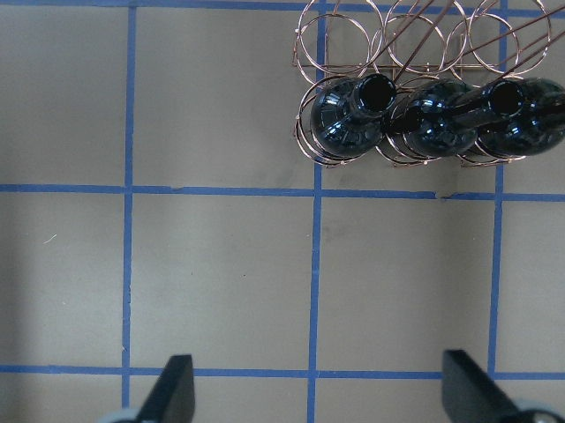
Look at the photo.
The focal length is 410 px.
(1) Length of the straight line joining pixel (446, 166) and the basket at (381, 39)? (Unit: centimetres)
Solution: 18.4cm
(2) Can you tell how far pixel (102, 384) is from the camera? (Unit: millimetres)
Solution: 537mm
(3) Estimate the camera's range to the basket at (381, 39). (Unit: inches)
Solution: 20.5in
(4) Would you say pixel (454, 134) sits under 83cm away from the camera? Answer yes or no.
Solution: Yes
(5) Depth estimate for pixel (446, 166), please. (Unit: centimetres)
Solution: 53.1cm
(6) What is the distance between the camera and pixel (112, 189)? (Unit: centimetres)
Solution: 52.8cm
